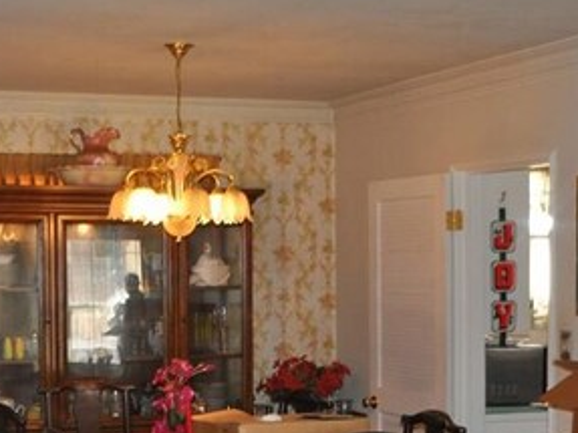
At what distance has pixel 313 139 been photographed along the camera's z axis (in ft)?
23.1

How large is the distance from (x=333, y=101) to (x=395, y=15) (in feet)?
8.00

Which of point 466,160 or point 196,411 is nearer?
point 196,411

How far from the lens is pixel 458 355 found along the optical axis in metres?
5.81

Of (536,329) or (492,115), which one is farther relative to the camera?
(536,329)

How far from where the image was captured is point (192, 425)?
3.91m

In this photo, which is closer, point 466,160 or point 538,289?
point 466,160

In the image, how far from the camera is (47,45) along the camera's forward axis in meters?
4.98

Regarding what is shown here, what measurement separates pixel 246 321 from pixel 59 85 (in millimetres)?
1499

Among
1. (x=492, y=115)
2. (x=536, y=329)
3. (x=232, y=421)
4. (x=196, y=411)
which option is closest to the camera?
(x=232, y=421)

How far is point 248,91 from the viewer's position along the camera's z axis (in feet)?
21.3

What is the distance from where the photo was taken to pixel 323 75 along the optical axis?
19.5 feet

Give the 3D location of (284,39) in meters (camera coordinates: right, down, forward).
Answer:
(-0.02, -0.66, 4.92)

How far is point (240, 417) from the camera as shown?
149 inches

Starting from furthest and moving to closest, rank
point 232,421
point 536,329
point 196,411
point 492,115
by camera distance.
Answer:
point 536,329, point 492,115, point 196,411, point 232,421

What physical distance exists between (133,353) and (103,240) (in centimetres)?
58

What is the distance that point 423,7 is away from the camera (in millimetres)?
4346

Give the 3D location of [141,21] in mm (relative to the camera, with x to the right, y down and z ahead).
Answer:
(-503, -666, 4497)

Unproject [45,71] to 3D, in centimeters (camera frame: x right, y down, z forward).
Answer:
(-105, -63, 566)

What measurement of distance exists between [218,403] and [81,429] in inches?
63.4

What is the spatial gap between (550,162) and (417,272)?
1039 mm

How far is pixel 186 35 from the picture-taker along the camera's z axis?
15.7 ft

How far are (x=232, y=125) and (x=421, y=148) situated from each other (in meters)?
1.18
